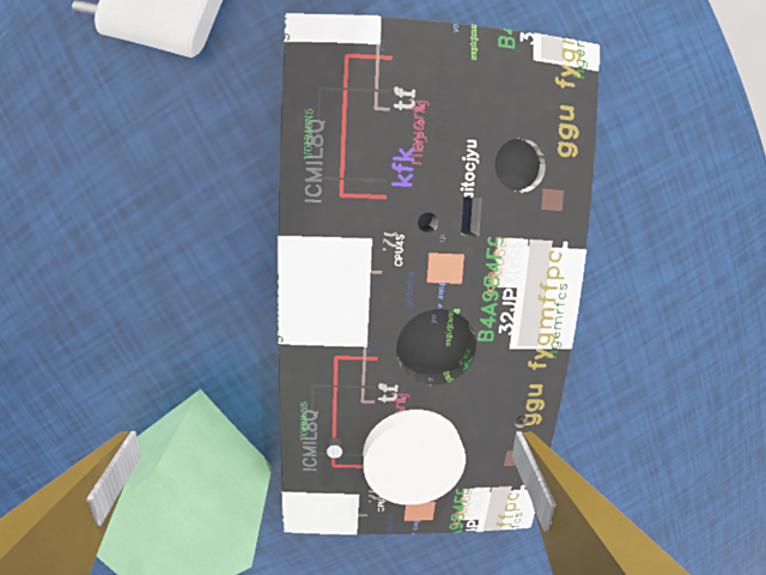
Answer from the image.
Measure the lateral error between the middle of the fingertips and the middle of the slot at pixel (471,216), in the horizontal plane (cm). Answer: Around 7.1 cm
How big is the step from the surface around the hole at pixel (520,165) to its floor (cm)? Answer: Around 0.5 cm
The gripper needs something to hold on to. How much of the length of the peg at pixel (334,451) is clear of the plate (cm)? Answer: Around 0.6 cm
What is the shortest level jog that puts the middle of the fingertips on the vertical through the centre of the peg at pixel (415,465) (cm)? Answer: Around 5.5 cm
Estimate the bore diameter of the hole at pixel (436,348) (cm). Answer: Around 3.0 cm
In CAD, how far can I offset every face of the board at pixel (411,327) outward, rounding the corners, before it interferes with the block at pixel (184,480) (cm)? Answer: Around 0.6 cm
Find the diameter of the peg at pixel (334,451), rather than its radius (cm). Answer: Around 0.6 cm
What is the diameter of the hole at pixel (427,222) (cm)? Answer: Around 0.7 cm
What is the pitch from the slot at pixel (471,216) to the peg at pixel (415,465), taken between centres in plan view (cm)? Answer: Around 9.6 cm
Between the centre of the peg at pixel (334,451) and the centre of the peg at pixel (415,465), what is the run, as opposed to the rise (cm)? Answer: Around 3.2 cm
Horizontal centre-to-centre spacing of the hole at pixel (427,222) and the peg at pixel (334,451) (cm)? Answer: Around 9.3 cm
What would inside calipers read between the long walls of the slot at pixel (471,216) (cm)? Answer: Around 0.7 cm
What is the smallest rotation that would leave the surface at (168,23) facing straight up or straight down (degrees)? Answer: Around 4°
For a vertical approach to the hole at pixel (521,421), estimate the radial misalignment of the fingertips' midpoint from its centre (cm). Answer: Around 8.4 cm
